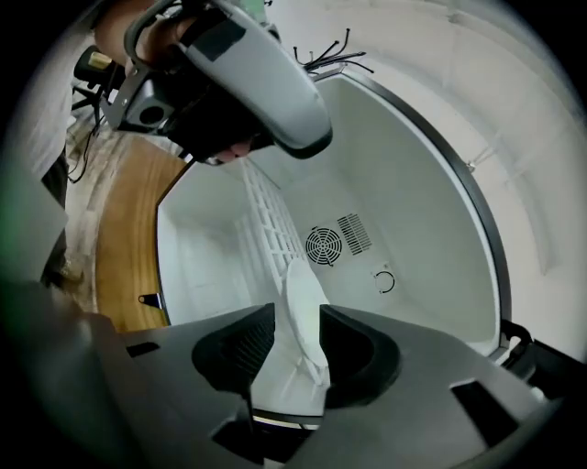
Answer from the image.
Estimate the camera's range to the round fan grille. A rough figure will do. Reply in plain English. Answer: By my estimate, the round fan grille is 31 cm from the camera.
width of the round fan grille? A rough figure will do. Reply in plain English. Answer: From the image, the width of the round fan grille is estimated at 8 cm.
